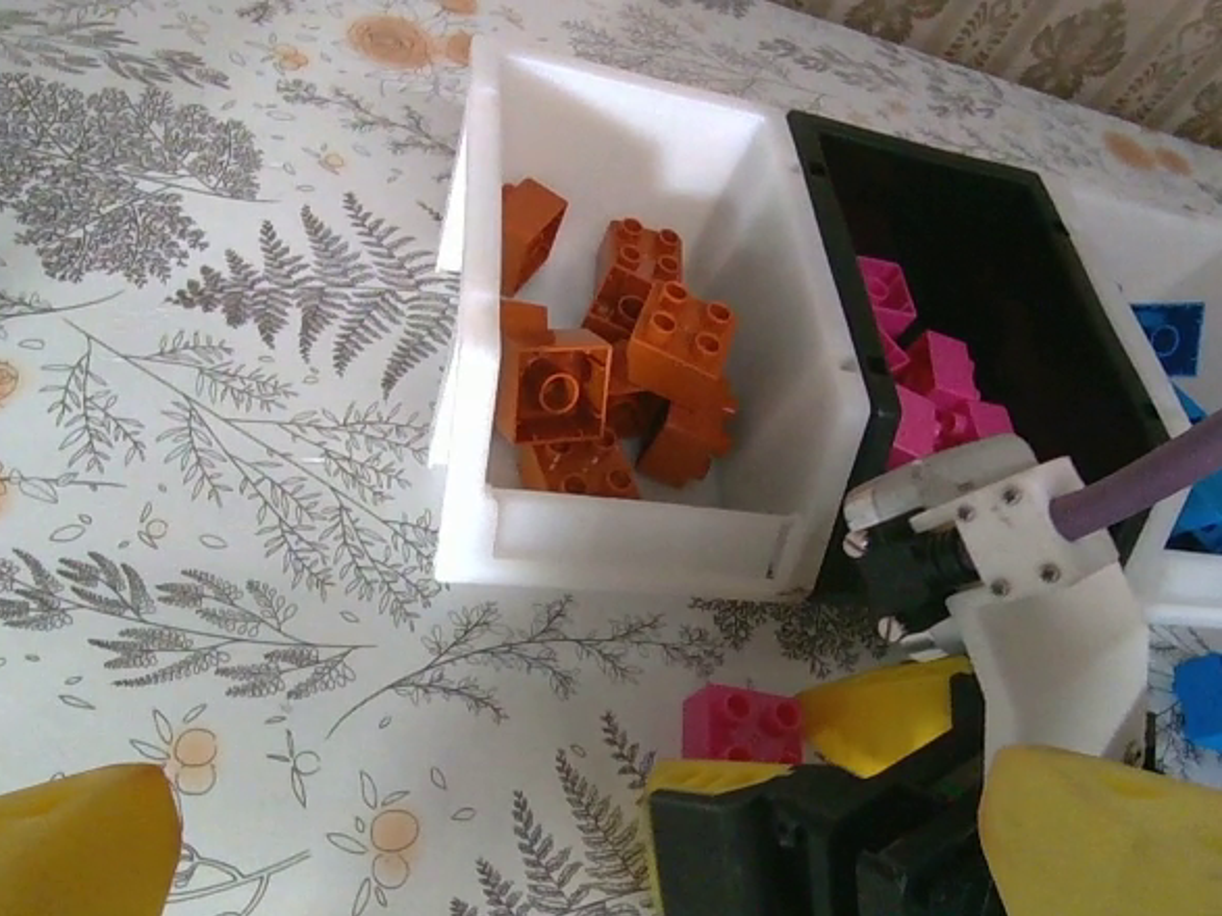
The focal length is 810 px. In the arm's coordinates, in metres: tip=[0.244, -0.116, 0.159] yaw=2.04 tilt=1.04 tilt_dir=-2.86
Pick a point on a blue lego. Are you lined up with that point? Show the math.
Blue lego: at (1173, 323)
Going straight down, the gripper lands at: (407, 913)
Offset right in the image ≈ 0.297 m
Offset up in the image ≈ 0.228 m
Image right, in the arm's axes = (cos(yaw), sin(yaw)) = (cos(2.04), sin(2.04)) = (-0.452, 0.892)
Image up, in the arm's axes = (-sin(yaw), cos(yaw)) = (-0.892, -0.452)
Move = offset right * image right + offset up * image up = 0.297 * (-0.452, 0.892) + 0.228 * (-0.892, -0.452) = (-0.338, 0.162) m
New position = tip + move = (0.244, -0.116) + (-0.338, 0.162) = (-0.094, 0.046) m
Length of the move = sqrt((-0.338)^2 + 0.162^2) = 0.375 m
Lined up (within 0.02 m)? 0.375 >= 0.02, so no
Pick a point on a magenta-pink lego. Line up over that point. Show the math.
Magenta-pink lego: at (733, 723)
Going straight down, the gripper lands at: (407, 913)
Offset right in the image ≈ 0.087 m
Offset up in the image ≈ 0.051 m
Image right, in the arm's axes = (cos(yaw), sin(yaw)) = (cos(2.04), sin(2.04)) = (-0.452, 0.892)
Image up, in the arm's axes = (-sin(yaw), cos(yaw)) = (-0.892, -0.452)
Move = offset right * image right + offset up * image up = 0.087 * (-0.452, 0.892) + 0.051 * (-0.892, -0.452) = (-0.085, 0.055) m
New position = tip + move = (0.244, -0.116) + (-0.085, 0.055) = (0.159, -0.061) m
Length of the move = sqrt((-0.085)^2 + 0.055^2) = 0.101 m
Lined up before the move (within 0.02 m)? 0.101 >= 0.02, so no
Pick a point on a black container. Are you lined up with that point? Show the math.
Black container: at (979, 240)
Going straight down, the gripper lands at: (407, 913)
Offset right in the image ≈ 0.213 m
Offset up in the image ≈ 0.260 m
Image right, in the arm's axes = (cos(yaw), sin(yaw)) = (cos(2.04), sin(2.04)) = (-0.452, 0.892)
Image up, in the arm's axes = (-sin(yaw), cos(yaw)) = (-0.892, -0.452)
Move = offset right * image right + offset up * image up = 0.213 * (-0.452, 0.892) + 0.260 * (-0.892, -0.452) = (-0.328, 0.072) m
New position = tip + move = (0.244, -0.116) + (-0.328, 0.072) = (-0.084, -0.044) m
Length of the move = sqrt((-0.328)^2 + 0.072^2) = 0.336 m
Lined up (within 0.02 m)? 0.336 >= 0.02, so no
